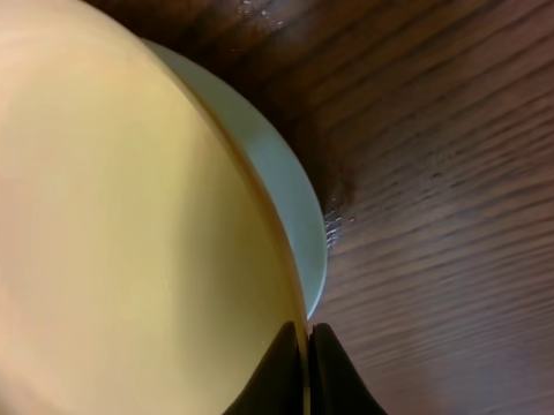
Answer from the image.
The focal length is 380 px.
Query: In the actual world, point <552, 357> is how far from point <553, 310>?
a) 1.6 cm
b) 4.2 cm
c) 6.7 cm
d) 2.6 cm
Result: b
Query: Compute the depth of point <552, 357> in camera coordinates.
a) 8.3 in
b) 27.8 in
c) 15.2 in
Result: a
